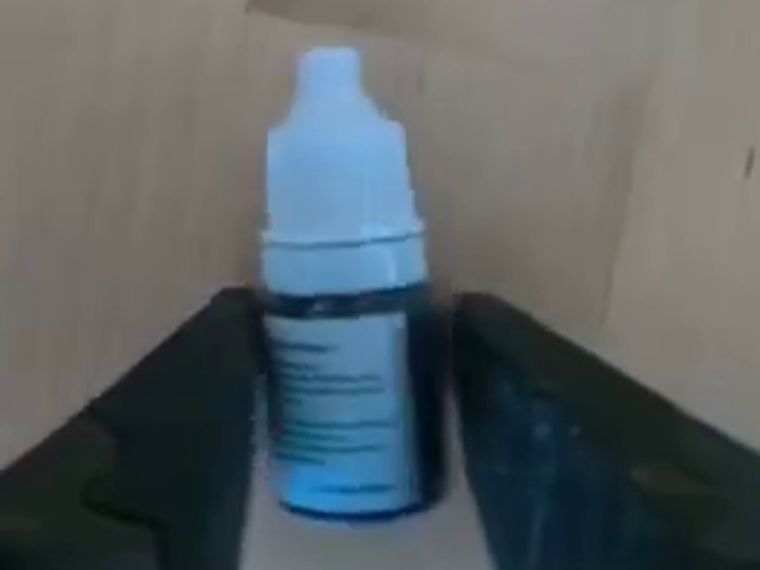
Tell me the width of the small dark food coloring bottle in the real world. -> about 0.6 inches
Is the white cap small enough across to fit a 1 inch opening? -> yes
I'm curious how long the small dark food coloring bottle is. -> about 1.9 inches
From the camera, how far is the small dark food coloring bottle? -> about 3.6 inches
